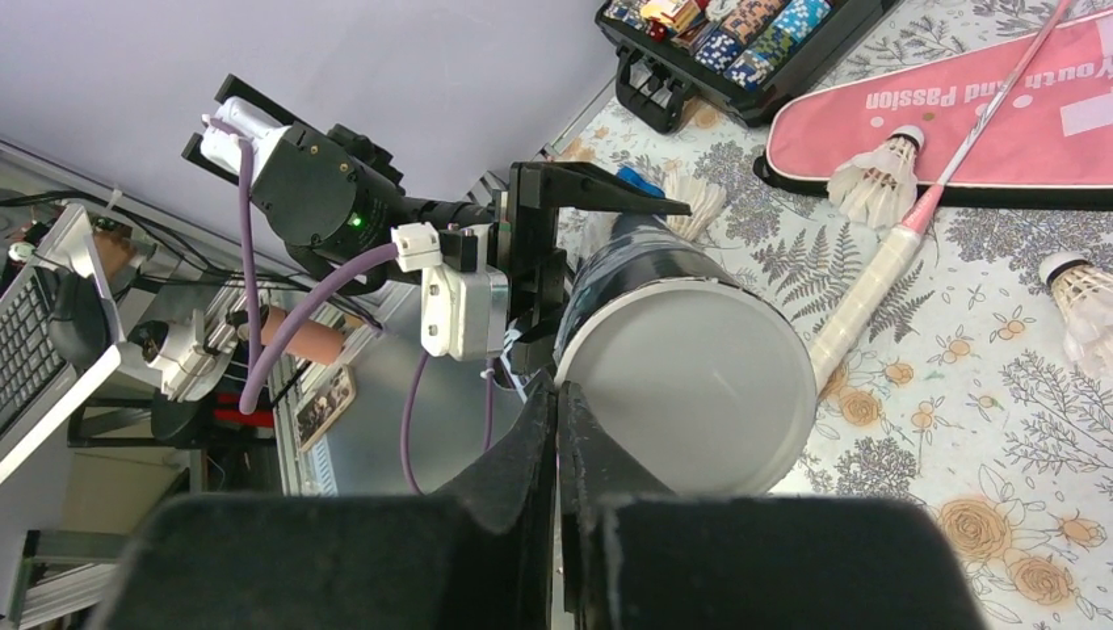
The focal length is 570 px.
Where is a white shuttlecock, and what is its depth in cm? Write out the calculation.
Pixel: (870, 187)
Opposite edges: (867, 152), (906, 212)
Span in the image = √((906 − 867)² + (212 − 152)²) = 72 px
True span ≈ 5.5 cm
Depth = focal length × true span / span in the image = 570 × 5.5 / 72 = 43.5 cm
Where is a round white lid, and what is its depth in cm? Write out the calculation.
Pixel: (685, 361)
Opposite edges: (612, 301), (793, 463)
Span in the image = √((793 − 612)² + (463 − 301)²) = 243 px
True span ≈ 6.3 cm
Depth = focal length × true span / span in the image = 570 × 6.3 / 243 = 14.8 cm
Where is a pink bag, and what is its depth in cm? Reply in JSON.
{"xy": [1037, 164], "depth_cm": 41.6}
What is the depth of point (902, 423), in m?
0.42
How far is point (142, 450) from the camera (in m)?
2.37
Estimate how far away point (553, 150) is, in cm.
82.3
